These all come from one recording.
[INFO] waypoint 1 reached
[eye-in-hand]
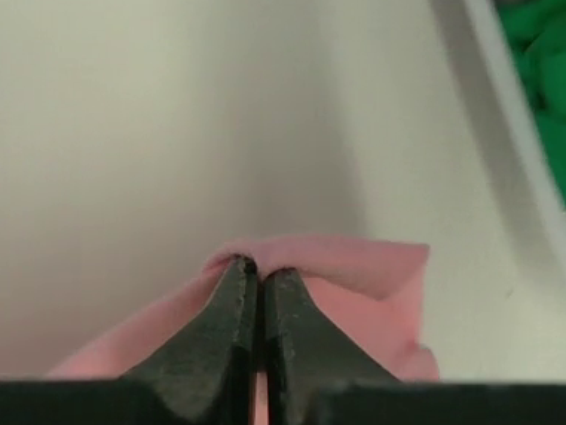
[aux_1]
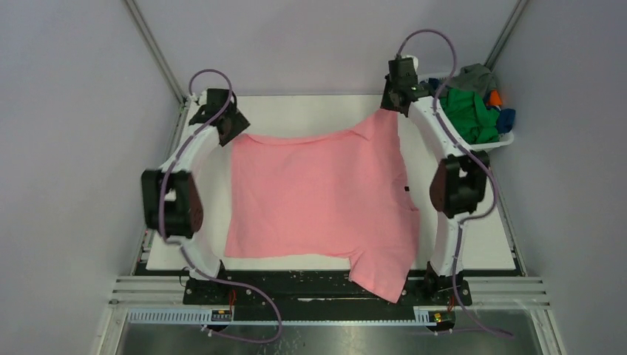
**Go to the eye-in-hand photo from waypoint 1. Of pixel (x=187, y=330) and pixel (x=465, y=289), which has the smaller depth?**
pixel (x=187, y=330)

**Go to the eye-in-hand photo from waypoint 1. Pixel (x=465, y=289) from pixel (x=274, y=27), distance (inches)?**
about 9.5 inches

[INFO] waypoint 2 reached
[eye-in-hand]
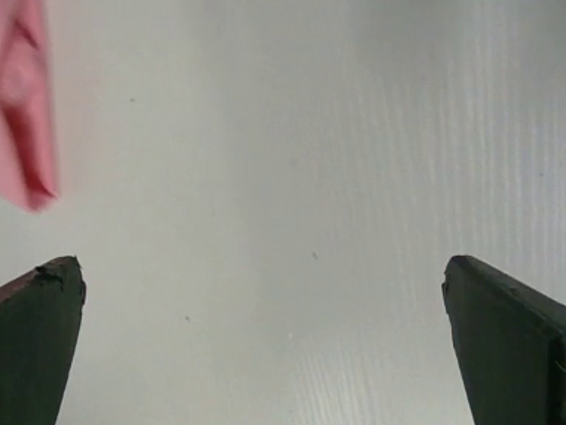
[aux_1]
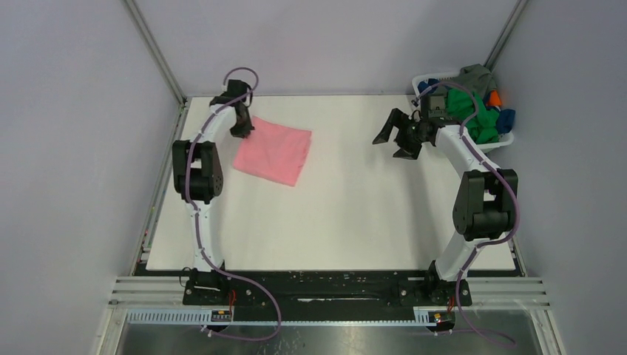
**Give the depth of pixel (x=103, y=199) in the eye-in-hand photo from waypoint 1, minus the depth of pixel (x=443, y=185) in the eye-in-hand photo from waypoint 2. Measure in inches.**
8.5 inches

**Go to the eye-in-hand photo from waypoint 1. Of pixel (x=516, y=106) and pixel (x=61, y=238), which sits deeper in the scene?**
pixel (x=61, y=238)

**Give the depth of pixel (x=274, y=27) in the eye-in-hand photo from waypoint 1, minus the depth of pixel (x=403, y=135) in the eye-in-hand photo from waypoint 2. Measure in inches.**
9.1 inches

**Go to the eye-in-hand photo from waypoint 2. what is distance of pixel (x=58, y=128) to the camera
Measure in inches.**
about 15.5 inches

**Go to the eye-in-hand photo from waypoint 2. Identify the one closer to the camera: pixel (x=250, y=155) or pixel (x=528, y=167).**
pixel (x=528, y=167)

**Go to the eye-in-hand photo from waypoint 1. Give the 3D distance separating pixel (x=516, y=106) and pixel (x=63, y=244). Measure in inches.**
about 12.7 inches

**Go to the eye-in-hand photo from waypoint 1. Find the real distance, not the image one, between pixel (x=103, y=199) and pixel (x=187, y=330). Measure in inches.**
about 15.5 inches

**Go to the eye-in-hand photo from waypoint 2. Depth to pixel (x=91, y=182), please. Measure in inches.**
about 15.6 inches

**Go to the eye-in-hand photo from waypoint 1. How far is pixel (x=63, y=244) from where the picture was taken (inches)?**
about 18.4 inches

